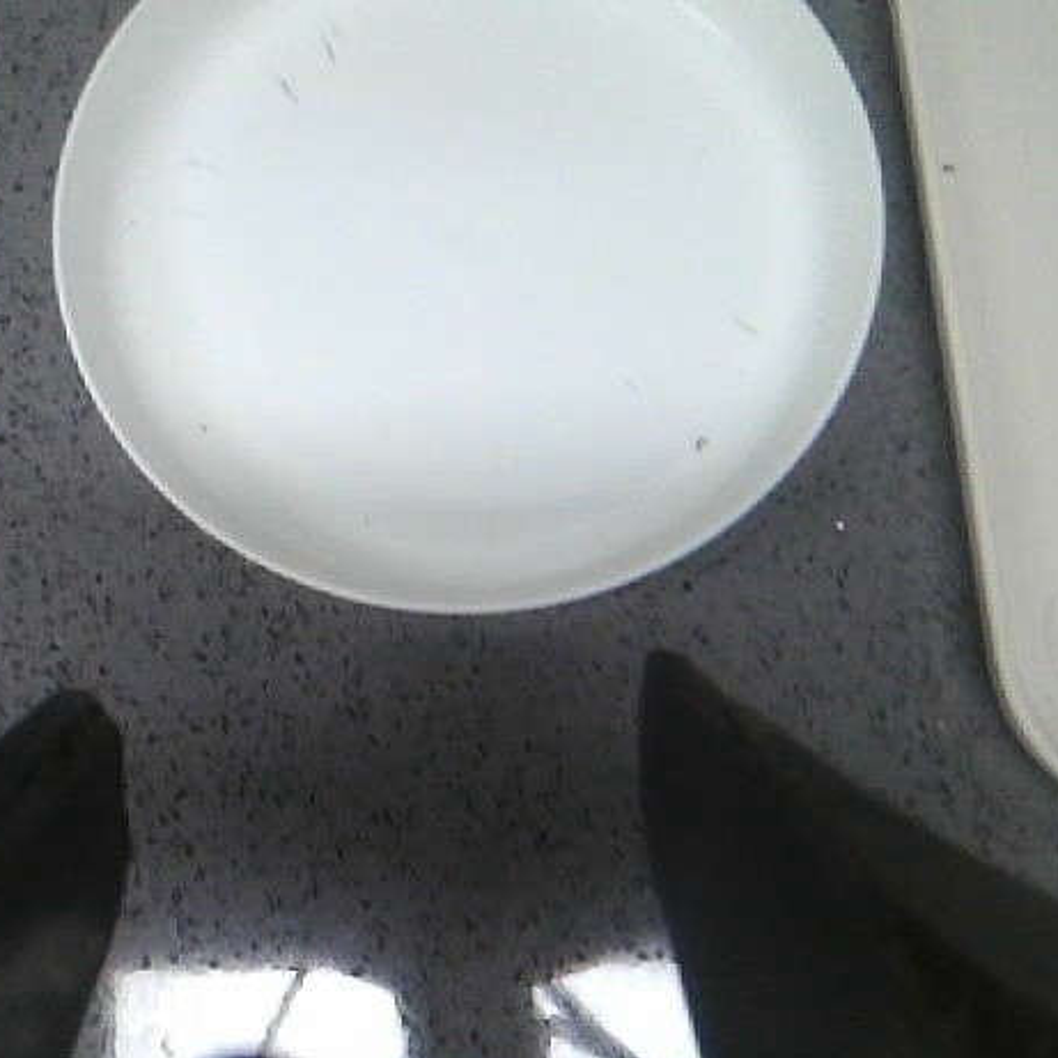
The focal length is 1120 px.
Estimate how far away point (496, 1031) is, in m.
0.223
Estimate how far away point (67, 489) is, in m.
0.261
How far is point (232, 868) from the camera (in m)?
0.235
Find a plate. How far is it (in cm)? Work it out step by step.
Location: (469, 276)
Endpoints: (60, 307), (873, 307)
Size in pixels = 873 - 60 = 813 px
Physical size ~ 17.3 cm
Depth = focal length * physical size / size in pixels = 1120 * 17.3 / 813 = 23.8 cm
